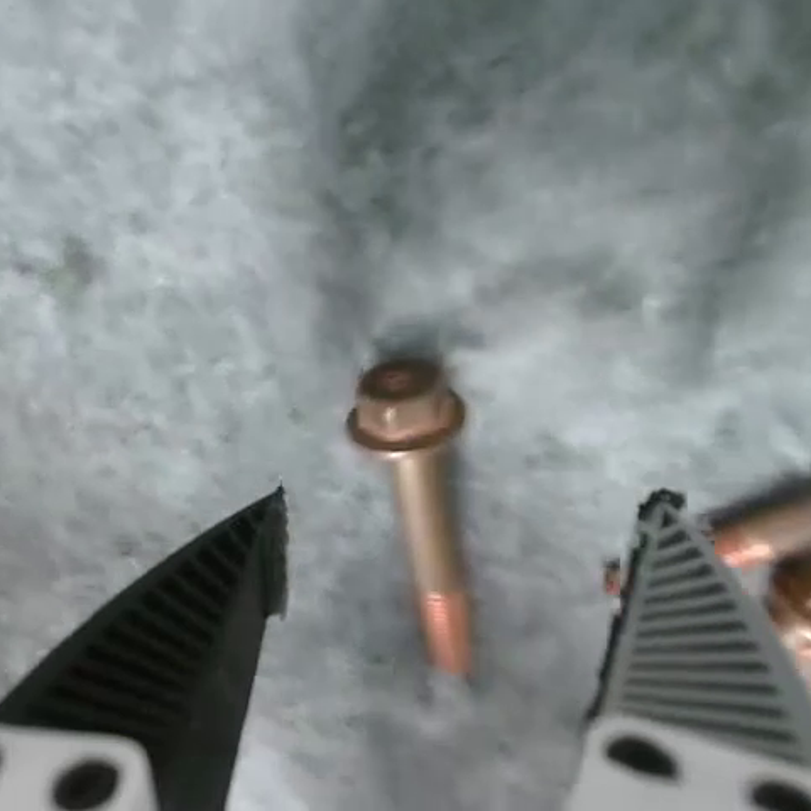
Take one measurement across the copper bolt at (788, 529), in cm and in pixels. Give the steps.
True size ≈ 1.0 cm
Edge pixels: (779, 505), (797, 553)
Size in the image = √((797 - 779)² + (553 - 505)²) = 51 px
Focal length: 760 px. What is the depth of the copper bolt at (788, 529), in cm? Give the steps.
Distance = focal length × true size / size in the image = 760 × 1.0 / 51 = 14.9 cm
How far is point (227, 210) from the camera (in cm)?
12.3
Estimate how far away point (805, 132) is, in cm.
12.5
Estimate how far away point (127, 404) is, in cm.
13.8
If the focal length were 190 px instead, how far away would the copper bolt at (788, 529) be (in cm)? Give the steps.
Distance = focal length × true size / size in the image = 190 × 1.0 / 51 = 3.7 cm
